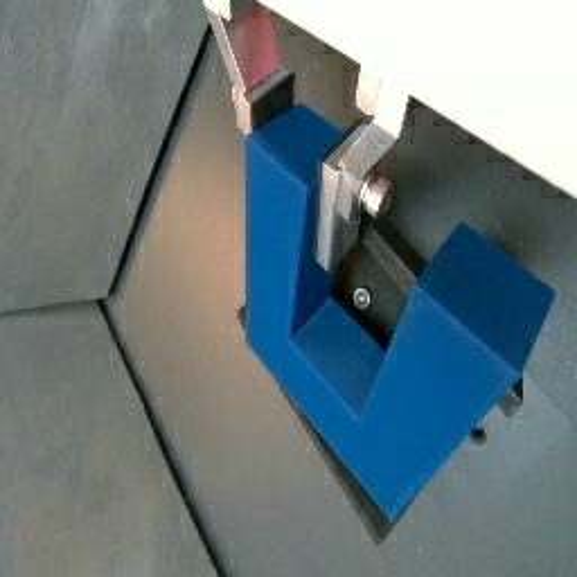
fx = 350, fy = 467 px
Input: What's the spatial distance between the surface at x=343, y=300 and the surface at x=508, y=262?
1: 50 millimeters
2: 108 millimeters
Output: 2
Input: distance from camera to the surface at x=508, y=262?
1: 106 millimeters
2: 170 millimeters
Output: 1
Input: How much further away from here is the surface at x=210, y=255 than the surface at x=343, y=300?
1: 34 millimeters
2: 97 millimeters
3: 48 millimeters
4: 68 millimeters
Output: 4
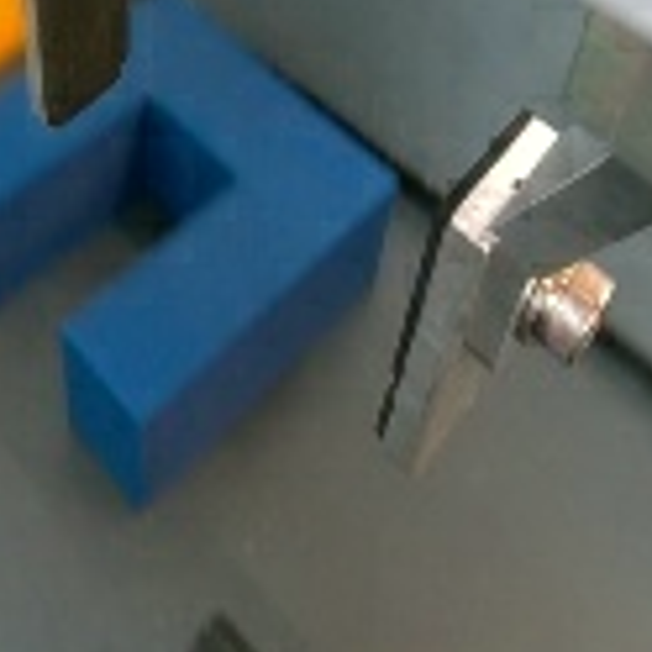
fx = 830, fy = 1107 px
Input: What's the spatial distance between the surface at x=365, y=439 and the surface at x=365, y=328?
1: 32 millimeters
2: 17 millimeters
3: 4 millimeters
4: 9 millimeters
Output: 1
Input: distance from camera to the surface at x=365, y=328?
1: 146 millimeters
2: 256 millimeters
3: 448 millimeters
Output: 2
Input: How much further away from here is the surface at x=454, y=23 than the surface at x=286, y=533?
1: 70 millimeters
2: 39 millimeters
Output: 1
